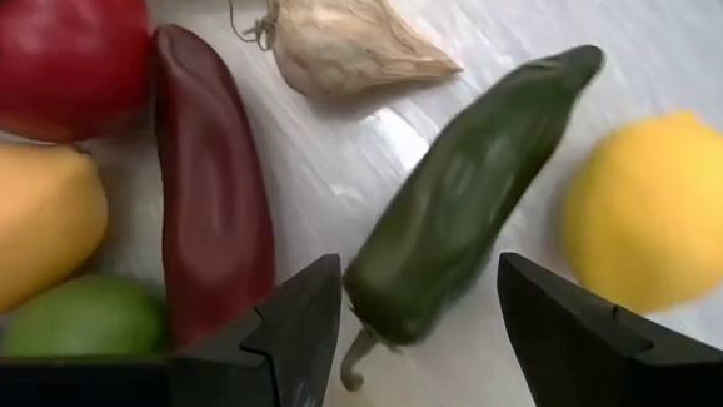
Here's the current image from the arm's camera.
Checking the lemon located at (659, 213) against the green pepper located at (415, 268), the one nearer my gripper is the green pepper.
